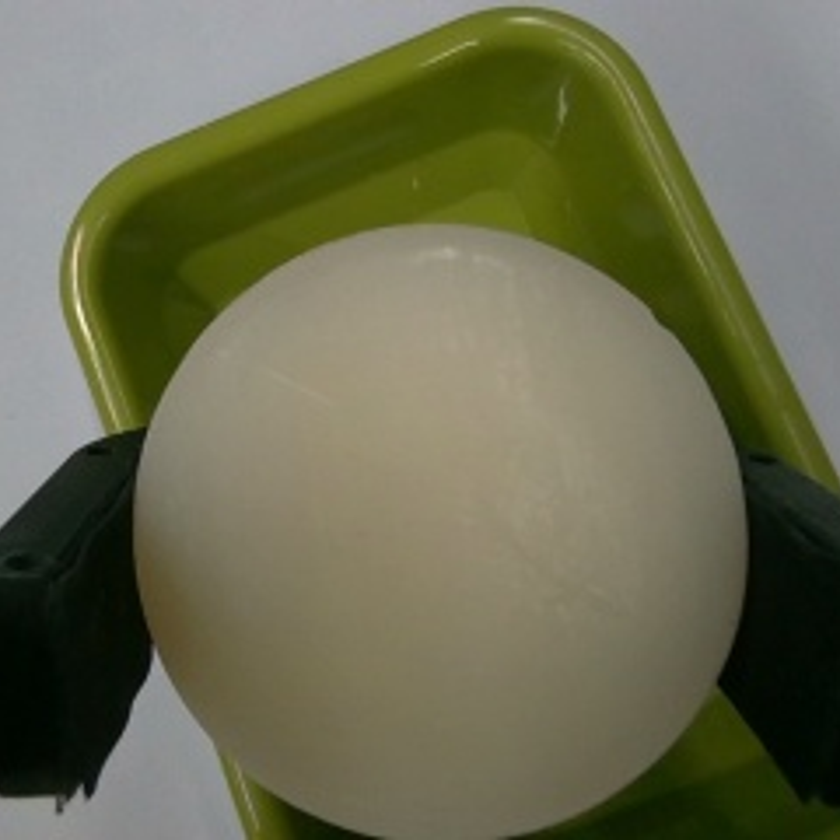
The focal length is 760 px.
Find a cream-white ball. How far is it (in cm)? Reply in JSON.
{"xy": [442, 502], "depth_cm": 6.6}
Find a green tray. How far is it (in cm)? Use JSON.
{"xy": [488, 127], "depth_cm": 12.7}
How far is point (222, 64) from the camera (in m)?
0.15
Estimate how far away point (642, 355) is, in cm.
7.1
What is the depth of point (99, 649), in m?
0.07
